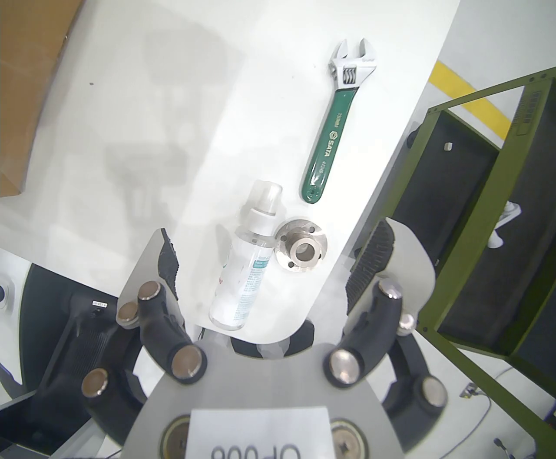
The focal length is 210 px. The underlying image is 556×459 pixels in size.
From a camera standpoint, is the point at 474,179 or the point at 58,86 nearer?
the point at 58,86

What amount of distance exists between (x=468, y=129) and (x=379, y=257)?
3.155ft

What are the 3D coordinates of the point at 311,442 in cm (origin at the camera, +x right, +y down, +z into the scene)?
(0.9, 4.8, 4.2)

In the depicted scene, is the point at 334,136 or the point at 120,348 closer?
the point at 120,348

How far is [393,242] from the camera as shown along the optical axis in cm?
8.8

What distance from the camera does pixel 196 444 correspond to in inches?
1.63

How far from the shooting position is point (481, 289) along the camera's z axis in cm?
49.6

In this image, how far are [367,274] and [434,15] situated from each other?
27.6 centimetres

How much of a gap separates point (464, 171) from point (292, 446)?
1053 mm

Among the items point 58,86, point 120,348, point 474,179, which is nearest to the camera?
point 120,348

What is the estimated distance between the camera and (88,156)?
0.186 meters

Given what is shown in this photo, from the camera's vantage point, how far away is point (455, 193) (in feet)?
2.517

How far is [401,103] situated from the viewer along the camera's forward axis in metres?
0.199

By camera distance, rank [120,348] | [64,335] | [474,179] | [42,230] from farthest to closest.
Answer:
1. [474,179]
2. [64,335]
3. [42,230]
4. [120,348]

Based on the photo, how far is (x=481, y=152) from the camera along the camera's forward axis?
74.1 centimetres

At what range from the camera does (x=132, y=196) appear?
19.8 centimetres

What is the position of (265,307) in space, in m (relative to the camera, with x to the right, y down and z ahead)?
(-0.007, 0.097, 0.232)

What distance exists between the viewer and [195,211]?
206 millimetres

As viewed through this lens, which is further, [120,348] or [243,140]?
[243,140]

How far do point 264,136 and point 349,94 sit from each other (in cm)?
8.7

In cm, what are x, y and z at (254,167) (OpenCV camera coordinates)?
(-1.7, -5.2, 20.2)

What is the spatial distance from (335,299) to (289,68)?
948 mm

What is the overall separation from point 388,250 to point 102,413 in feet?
0.372
